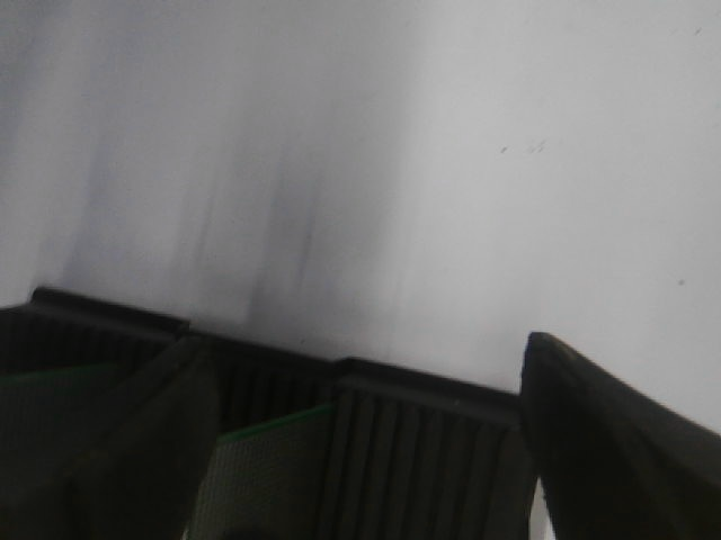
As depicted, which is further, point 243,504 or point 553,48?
point 553,48

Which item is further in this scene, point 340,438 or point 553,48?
point 553,48

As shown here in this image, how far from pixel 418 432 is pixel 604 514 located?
0.152 meters

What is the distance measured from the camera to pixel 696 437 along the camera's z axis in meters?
0.074

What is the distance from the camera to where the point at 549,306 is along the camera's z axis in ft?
0.827

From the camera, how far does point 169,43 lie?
31.4 centimetres

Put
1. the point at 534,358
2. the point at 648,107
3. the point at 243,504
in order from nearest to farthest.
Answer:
the point at 534,358 → the point at 243,504 → the point at 648,107

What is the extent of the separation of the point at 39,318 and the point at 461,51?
244mm

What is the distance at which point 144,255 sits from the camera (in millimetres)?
300

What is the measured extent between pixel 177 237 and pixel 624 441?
26.1cm

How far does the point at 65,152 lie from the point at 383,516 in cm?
25.9

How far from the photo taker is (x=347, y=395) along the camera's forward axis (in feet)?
0.764

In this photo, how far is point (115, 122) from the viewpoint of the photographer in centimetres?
31.5

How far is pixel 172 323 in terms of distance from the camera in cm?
28.5

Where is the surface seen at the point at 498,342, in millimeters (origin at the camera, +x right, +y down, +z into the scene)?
(63, 45, 255)

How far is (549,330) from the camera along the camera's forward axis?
0.823 feet

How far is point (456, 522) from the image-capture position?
0.220 m

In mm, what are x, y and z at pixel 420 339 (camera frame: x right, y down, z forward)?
(28, 45, 263)

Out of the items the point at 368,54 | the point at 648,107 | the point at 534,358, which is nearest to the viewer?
the point at 534,358

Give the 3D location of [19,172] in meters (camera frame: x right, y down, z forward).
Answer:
(-0.199, -0.042, 0.324)

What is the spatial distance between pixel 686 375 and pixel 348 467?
5.83 inches

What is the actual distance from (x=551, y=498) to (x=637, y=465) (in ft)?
0.086

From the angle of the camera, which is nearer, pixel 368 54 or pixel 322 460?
pixel 322 460
